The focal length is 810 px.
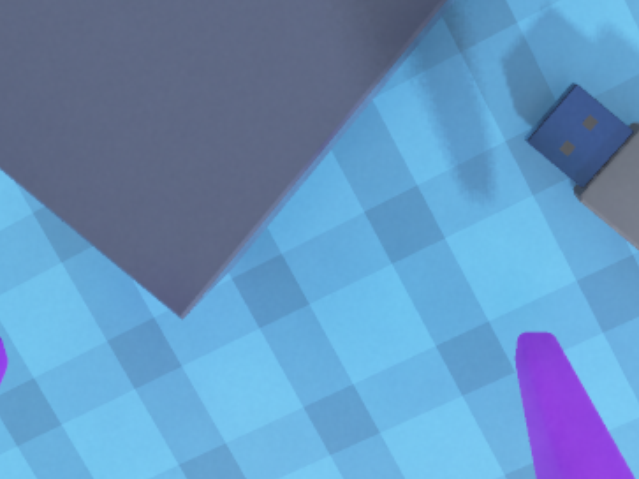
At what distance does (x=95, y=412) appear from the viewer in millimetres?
158

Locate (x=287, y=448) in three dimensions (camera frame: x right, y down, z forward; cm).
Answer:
(-0.6, 3.8, 15.3)

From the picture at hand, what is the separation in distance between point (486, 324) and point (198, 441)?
2.29 inches

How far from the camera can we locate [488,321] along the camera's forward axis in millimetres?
141

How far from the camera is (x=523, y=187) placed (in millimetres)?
135

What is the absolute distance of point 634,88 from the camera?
128mm

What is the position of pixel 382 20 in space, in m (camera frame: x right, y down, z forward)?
(0.008, -0.029, 0.104)

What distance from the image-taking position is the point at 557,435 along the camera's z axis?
10.3 centimetres

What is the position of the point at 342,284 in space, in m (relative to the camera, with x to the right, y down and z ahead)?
(0.004, 0.008, 0.144)

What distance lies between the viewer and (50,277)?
153 millimetres

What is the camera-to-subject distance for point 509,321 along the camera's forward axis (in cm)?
14.1

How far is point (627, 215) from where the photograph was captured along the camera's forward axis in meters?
0.125

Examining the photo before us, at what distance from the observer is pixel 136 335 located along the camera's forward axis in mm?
153
